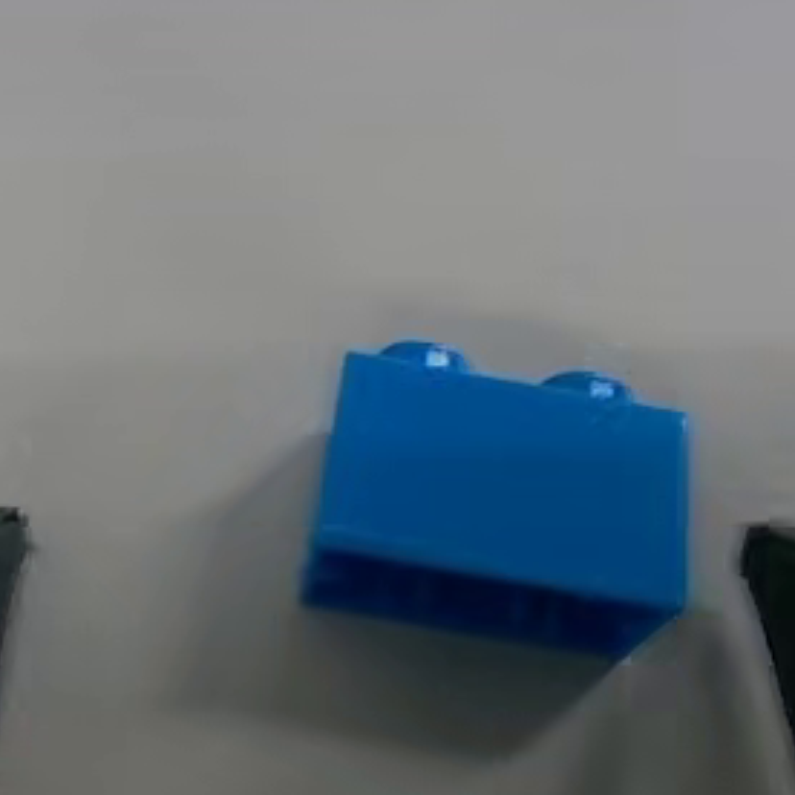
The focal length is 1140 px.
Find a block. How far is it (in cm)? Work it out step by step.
Pixel: (502, 505)
Opposite edges: (323, 466), (689, 532)
Size in pixels = sqrt((689 - 323)^2 + (532 - 466)^2) = 372 px
Actual size ≈ 3.0 cm
Distance from the camera = focal length * actual size / size in pixels = 1140 * 3.0 / 372 = 9.2 cm
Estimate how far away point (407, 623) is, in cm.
10.6
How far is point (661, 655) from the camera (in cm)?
10.6
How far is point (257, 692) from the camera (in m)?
0.103
